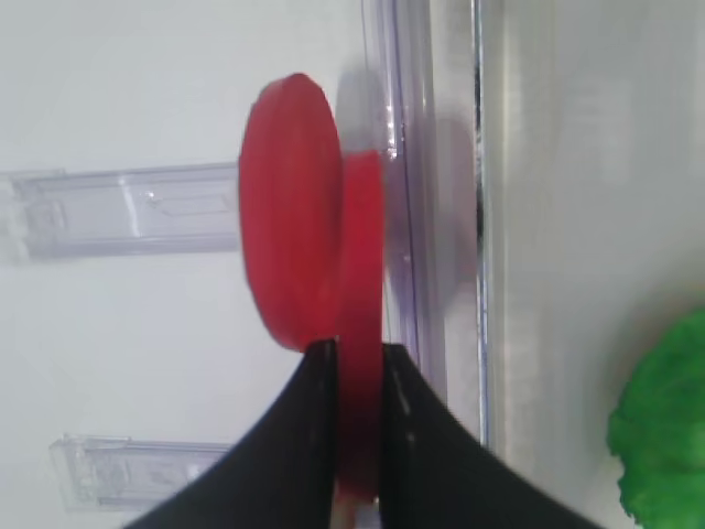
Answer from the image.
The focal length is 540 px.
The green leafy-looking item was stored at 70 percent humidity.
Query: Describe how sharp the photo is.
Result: The photo is somewhat soft and blurry, with little fine detail.
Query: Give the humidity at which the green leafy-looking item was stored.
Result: It was stored at 70 percent humidity.
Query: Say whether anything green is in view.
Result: Yes, at the right edge.
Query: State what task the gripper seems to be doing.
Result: It seems to be picking up or placing a red, slice-like item over clear plastic containers.
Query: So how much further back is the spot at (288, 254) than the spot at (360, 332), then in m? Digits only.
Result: 0.029
